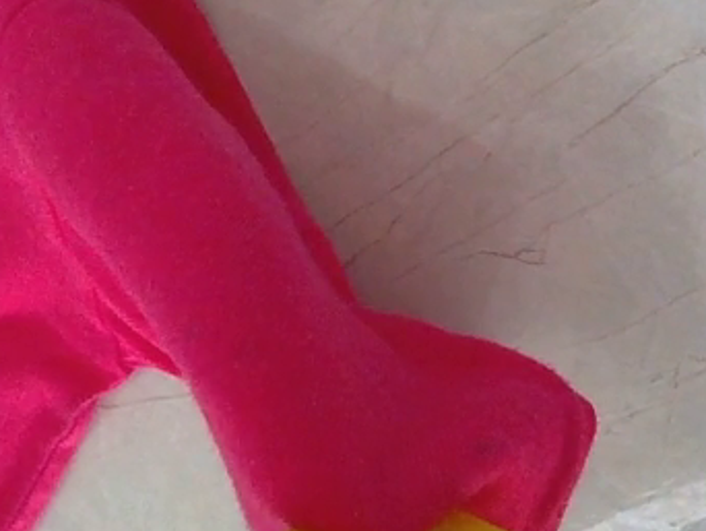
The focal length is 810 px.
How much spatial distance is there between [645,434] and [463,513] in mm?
140

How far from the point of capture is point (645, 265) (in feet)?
0.664

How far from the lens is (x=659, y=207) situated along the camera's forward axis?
7.84 inches

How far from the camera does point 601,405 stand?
0.212m

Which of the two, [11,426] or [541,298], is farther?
[11,426]

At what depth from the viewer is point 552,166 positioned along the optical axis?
0.205 m

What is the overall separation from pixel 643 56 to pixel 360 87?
0.236 feet

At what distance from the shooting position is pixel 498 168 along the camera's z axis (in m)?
0.208

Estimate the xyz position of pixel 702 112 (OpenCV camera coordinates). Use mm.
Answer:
(85, -37, 192)

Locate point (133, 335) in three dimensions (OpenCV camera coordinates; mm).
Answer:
(-64, 20, 238)

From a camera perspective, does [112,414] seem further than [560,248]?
Yes

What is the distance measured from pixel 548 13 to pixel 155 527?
0.627 feet

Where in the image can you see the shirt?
[351,405]

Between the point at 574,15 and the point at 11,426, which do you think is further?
the point at 11,426

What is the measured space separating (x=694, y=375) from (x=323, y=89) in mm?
122

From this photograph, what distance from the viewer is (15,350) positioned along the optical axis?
9.98 inches

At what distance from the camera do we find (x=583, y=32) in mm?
197

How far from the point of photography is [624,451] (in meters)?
0.212
